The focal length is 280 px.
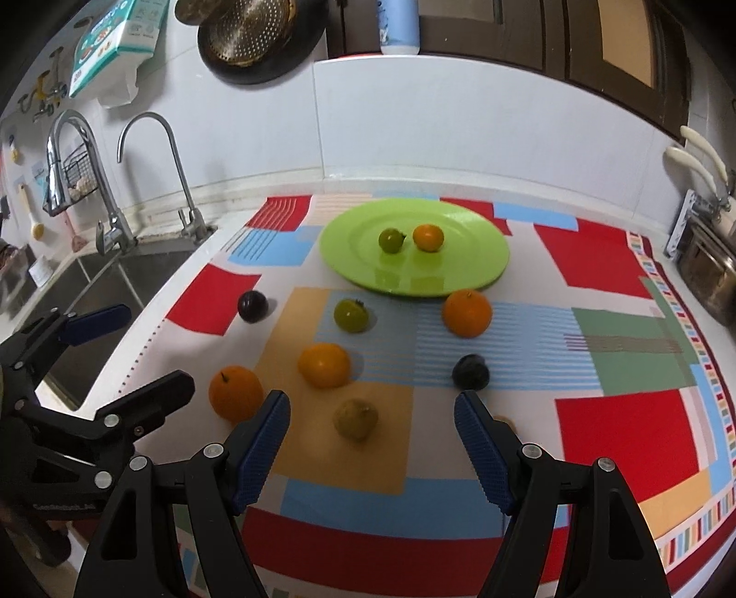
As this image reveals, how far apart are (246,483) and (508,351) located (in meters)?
0.212

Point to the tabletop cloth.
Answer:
(617,258)

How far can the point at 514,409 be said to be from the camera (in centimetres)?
17.7

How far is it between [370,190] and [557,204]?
1.019 ft

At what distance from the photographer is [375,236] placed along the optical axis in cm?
34.1

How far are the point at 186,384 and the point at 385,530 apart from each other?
5.18 inches

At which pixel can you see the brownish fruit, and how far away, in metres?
[355, 419], 0.159 metres

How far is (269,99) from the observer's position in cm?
32.8

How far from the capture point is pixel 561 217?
0.368 metres

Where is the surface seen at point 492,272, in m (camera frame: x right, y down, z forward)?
(0.119, -0.044, 0.261)

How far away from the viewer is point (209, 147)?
39.1 cm

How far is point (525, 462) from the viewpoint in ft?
0.213

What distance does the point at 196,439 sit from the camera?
0.545 ft

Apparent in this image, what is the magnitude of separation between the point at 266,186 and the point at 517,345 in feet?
1.475

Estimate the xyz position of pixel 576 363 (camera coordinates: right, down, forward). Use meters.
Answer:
(0.178, 0.041, 0.198)

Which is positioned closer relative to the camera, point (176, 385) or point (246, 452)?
point (246, 452)

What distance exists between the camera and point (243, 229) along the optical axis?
1.211ft

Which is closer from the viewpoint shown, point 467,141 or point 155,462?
point 155,462

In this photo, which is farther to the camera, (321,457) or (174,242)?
(174,242)
